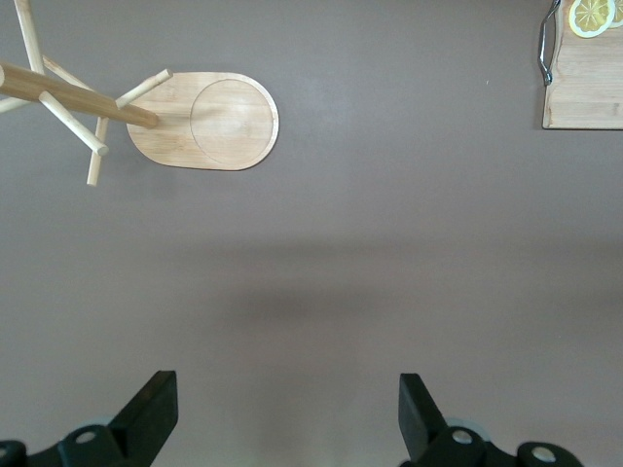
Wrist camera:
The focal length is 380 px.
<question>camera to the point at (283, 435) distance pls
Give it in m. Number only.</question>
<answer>0.658</answer>
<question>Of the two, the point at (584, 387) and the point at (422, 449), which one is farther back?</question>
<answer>point at (584, 387)</answer>
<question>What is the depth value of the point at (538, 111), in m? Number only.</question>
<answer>0.557</answer>
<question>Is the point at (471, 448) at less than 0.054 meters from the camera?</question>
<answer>no</answer>
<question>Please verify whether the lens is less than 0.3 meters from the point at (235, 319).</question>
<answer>no</answer>
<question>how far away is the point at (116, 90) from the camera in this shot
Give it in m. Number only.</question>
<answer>0.544</answer>
